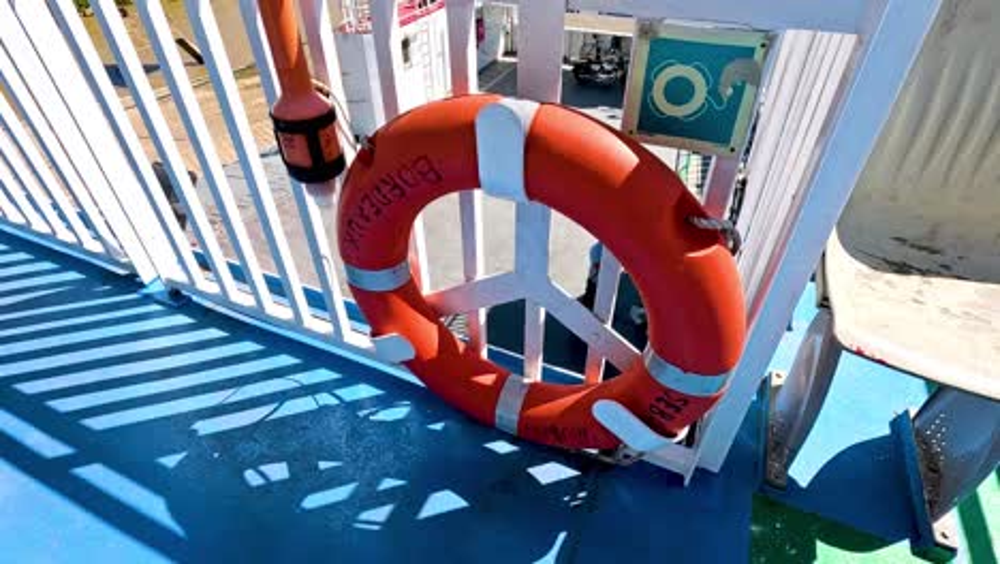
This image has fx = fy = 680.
The orange life ring appears at a camera distance of 104 centimetres.
From the image, the width of the green sign is estimated at 20 centimetres.
Width-wise, the orange life ring comes in at 71 centimetres.
The image puts the green sign at a depth of 105 centimetres.
